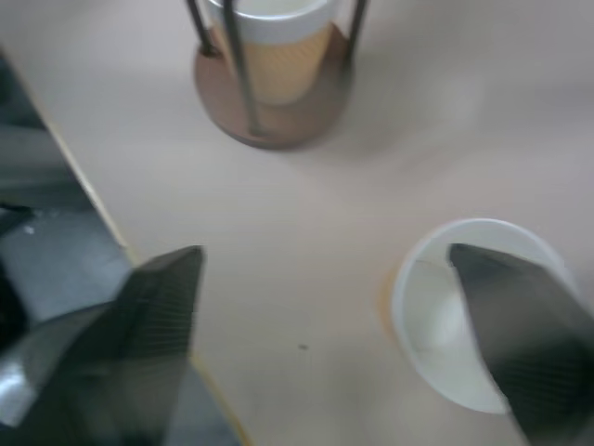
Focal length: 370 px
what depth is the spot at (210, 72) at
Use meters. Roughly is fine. Roughly 0.24 m.
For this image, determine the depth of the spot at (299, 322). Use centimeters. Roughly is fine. I'd say 22 cm.
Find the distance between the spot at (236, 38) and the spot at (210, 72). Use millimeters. About 92 mm, straight-line.
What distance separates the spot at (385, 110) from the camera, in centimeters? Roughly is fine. The depth is 24 cm.
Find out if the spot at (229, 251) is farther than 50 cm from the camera nope
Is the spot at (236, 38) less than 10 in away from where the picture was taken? yep
